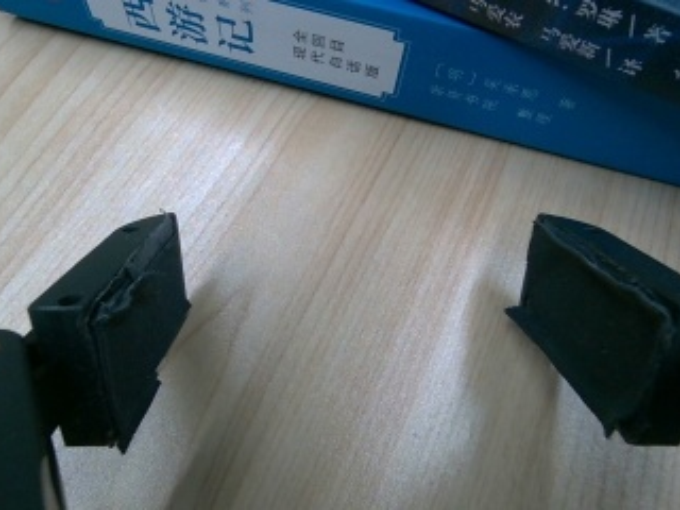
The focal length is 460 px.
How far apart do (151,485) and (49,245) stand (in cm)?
6.0

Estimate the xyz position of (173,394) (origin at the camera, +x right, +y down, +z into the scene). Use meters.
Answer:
(-0.034, 0.029, 0.093)

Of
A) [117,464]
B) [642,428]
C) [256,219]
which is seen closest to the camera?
[642,428]

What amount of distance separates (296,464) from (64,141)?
10.0 cm

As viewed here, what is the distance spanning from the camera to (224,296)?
0.335 ft

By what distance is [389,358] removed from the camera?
0.322 ft

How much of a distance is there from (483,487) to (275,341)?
0.163ft

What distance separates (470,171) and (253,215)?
0.183 feet

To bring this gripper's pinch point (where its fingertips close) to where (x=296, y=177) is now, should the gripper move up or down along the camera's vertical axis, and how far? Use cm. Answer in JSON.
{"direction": "up", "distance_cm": 2.2}

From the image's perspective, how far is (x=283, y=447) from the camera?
0.090 metres

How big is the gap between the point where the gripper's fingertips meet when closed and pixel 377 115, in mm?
42

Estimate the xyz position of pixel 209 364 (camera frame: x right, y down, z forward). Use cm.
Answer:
(-2.7, 2.3, 9.6)

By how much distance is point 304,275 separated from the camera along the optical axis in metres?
0.105

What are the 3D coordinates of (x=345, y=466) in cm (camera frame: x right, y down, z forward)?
(0.1, 4.1, 8.9)

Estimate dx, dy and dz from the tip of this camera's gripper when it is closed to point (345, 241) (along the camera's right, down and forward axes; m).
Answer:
(-0.004, -0.005, -0.003)

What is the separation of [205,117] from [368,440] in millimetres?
90

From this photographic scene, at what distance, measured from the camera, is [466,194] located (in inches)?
4.55

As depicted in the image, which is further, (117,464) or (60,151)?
(60,151)

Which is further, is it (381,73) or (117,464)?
(381,73)

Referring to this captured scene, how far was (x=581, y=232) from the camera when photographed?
0.081 m

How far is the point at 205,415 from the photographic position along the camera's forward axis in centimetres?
9.1

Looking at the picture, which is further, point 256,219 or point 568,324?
point 256,219

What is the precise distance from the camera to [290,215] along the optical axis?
0.365ft

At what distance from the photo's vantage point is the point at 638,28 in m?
0.082

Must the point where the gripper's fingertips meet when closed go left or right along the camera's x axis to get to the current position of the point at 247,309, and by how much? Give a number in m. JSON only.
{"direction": "left", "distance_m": 0.026}

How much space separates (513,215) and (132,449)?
0.099 meters

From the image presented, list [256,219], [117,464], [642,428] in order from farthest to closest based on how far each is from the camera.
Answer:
[256,219]
[117,464]
[642,428]
